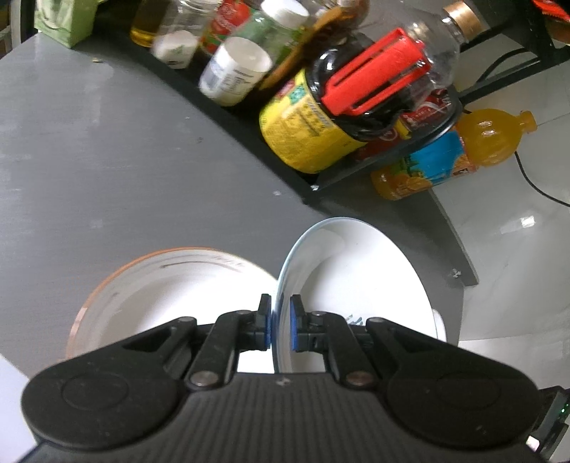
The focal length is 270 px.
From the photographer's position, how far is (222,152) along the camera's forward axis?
0.252 m

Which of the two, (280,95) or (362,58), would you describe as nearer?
(362,58)

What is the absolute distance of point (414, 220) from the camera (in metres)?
0.469

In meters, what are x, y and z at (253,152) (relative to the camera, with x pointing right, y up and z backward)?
(-0.032, 0.089, -0.270)

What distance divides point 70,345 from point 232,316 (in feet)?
0.382

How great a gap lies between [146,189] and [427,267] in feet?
1.610

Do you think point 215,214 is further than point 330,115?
Yes

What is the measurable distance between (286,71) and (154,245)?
0.681 feet

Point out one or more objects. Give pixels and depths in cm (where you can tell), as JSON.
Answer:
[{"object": "yellow-labelled jug", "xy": [310, 132], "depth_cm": 22.1}, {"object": "orange-rimmed white plate", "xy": [167, 289], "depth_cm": 18.2}, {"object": "grey counter", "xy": [89, 160], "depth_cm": 17.1}, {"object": "black wire rack", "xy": [360, 171]}]

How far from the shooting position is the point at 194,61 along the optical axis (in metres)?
0.238

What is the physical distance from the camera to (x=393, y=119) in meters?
0.209

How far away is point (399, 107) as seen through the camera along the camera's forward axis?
196mm

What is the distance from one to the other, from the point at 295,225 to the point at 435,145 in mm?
226

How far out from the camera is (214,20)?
0.640 ft

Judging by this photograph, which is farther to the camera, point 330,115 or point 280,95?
point 280,95

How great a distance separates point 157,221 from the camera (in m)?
0.200

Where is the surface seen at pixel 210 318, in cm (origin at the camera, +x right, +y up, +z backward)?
(-5.8, -6.6, -20.0)

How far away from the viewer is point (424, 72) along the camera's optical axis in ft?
0.514
